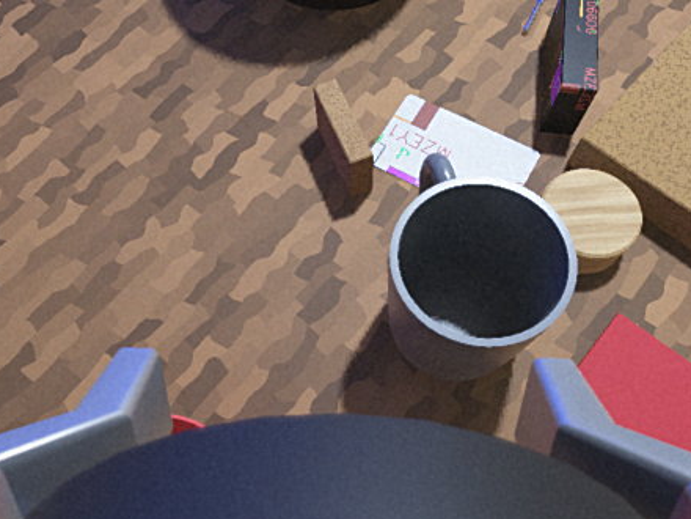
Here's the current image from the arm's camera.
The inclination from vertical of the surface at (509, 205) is 1°.
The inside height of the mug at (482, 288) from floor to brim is 73 mm.
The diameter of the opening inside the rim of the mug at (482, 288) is 68 mm.
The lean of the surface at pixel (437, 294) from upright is 90°.
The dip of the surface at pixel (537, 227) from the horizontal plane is 89°.
